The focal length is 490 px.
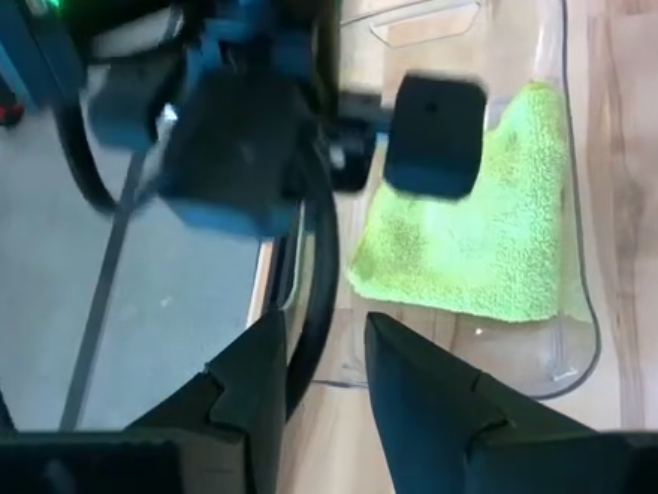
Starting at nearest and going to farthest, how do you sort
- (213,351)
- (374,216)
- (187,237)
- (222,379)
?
(222,379)
(374,216)
(213,351)
(187,237)

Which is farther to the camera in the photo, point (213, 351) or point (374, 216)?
point (213, 351)

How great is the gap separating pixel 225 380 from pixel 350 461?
0.314m

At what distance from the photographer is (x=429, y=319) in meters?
0.367

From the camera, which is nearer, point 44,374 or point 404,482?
point 404,482

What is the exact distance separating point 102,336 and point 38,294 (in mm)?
400

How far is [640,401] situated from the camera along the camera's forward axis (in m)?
0.307

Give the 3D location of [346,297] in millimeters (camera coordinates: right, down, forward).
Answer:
(13, 40, 395)

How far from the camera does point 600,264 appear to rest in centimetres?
34.0

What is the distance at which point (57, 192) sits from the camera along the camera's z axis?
1.864 m

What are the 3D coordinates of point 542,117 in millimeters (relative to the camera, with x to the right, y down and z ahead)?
(130, -79, 309)

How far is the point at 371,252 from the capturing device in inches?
14.68

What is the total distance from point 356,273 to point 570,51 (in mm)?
244

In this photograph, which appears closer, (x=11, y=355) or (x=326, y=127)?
(x=326, y=127)

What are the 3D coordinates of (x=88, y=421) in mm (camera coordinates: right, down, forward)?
(-759, 551, 1457)

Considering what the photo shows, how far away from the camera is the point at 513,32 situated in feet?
1.385

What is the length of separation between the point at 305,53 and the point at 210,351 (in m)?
1.308

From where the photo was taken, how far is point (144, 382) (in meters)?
1.429

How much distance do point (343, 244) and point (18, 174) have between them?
6.961 ft

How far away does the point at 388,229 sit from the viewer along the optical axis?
37.5 cm

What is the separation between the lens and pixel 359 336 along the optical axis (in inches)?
14.97

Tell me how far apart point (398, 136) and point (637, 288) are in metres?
0.219

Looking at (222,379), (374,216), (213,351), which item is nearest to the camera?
(222,379)
